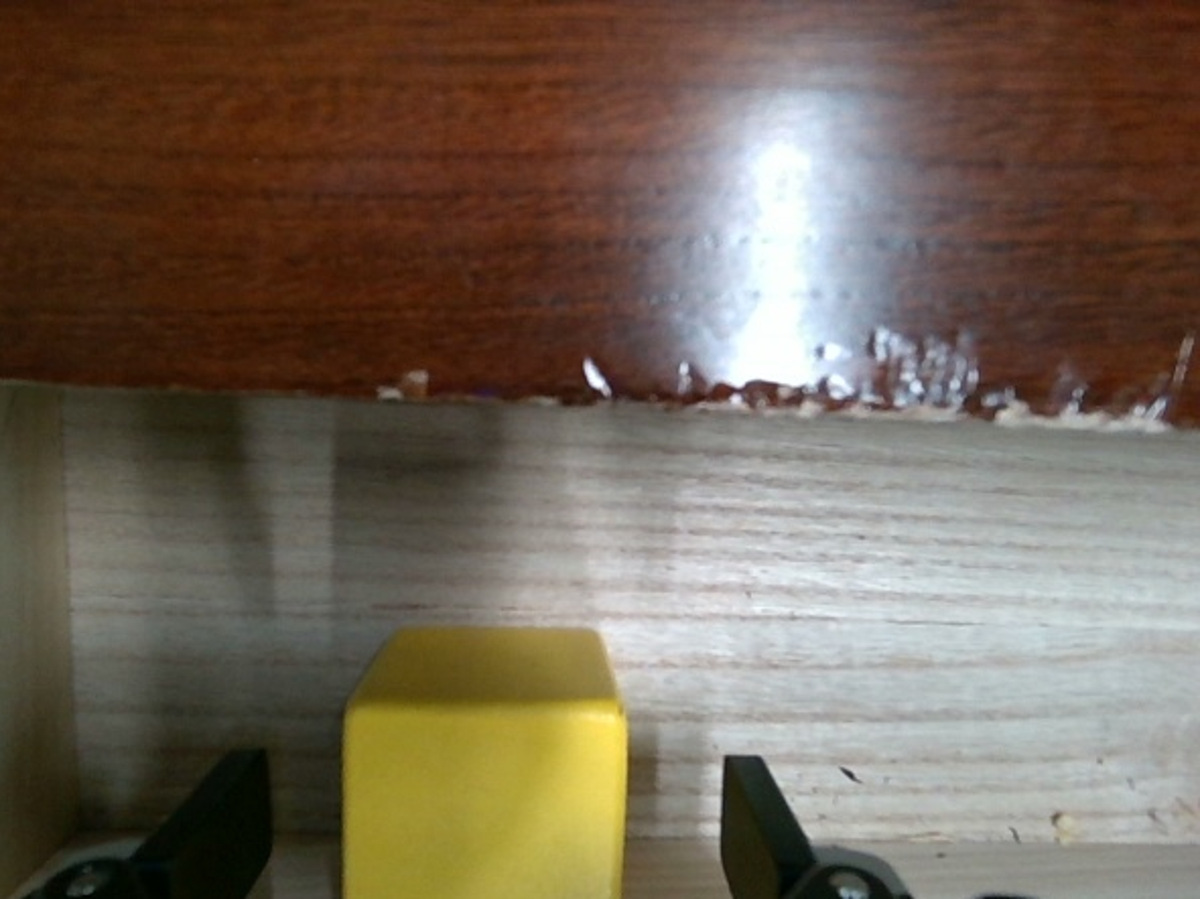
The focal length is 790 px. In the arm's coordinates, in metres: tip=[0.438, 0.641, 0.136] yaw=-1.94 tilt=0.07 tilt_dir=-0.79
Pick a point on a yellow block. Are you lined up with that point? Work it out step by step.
Yellow block: pixel (484, 735)
Going straight down, the gripper lands at: (503, 776)
Offset right in the picture ≈ -0.002 m
Offset up in the picture ≈ 0.020 m
Picture right, in the arm's axes = (cos(yaw), sin(yaw)) = (cos(-1.94), sin(-1.94)) = (-0.361, -0.933)
Picture up, in the arm's axes = (-sin(yaw), cos(yaw)) = (0.933, -0.361)
Move = offset right * picture right + offset up * picture up = -0.002 * (-0.361, -0.933) + 0.020 * (0.933, -0.361) = (0.019, -0.005) m
Target = tip + move = (0.438, 0.641) + (0.019, -0.005) = (0.457, 0.636) m
Distance to move = sqrt(0.019^2 + (-0.005)^2) = 0.01965 m
Lined up (within 0.02 m)? 0.01965 < 0.02, so yes
